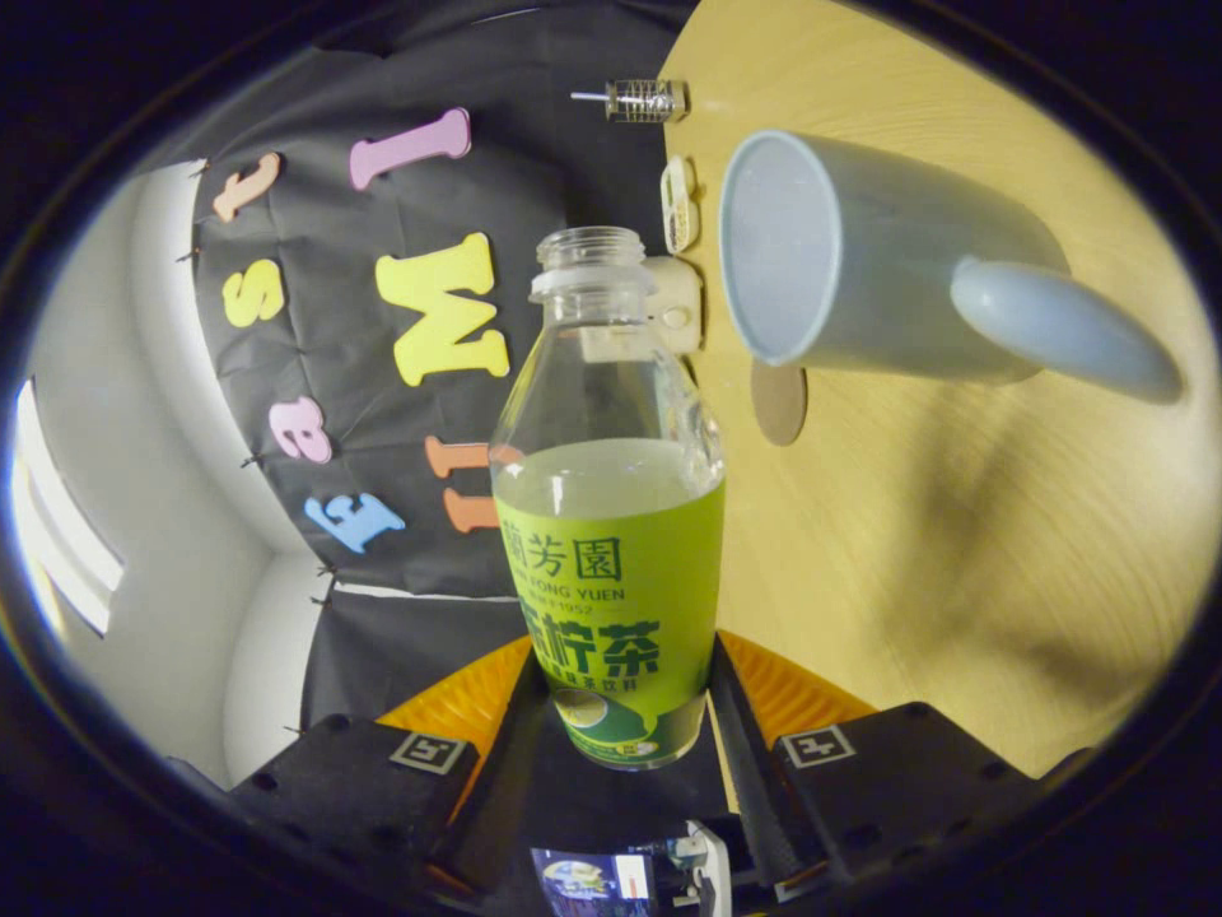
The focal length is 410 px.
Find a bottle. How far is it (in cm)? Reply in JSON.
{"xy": [602, 450], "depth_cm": 8.4}
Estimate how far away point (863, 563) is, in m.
0.199
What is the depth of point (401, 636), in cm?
101.5
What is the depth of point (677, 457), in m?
0.087
